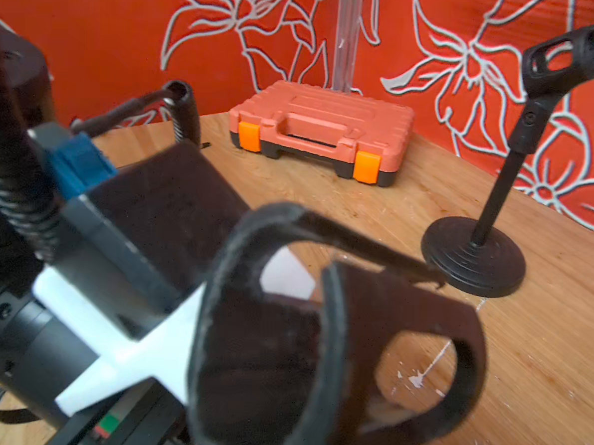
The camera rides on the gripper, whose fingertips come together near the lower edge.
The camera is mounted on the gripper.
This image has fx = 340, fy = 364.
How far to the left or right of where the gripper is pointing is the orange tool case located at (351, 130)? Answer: right by 0.028 m
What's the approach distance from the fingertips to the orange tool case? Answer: ~0.441 m
